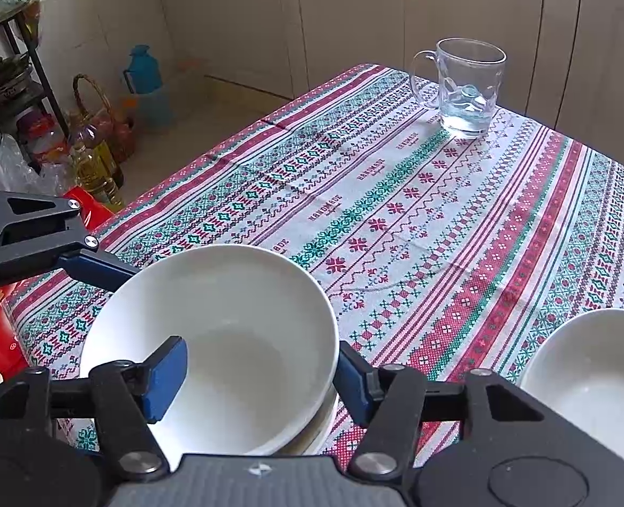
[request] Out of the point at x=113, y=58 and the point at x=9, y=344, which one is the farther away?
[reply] point at x=113, y=58
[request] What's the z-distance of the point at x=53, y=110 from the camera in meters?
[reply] 1.129
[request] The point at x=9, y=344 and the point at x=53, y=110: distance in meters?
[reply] 1.089
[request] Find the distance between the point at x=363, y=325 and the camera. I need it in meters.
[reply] 0.272
